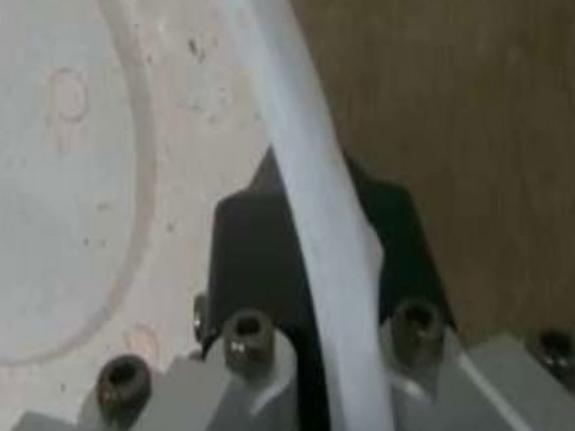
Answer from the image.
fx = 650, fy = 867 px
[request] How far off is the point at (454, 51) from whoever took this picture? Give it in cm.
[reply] approx. 70.1cm
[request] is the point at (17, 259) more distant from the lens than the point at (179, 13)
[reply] yes
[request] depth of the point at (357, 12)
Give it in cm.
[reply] approx. 71.9cm
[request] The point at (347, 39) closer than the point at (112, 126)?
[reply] no
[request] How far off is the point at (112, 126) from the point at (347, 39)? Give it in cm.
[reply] approx. 60.7cm
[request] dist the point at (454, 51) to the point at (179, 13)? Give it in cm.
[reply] approx. 61.0cm
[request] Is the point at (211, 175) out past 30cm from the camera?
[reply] no
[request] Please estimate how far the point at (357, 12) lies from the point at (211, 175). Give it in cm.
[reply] approx. 60.7cm
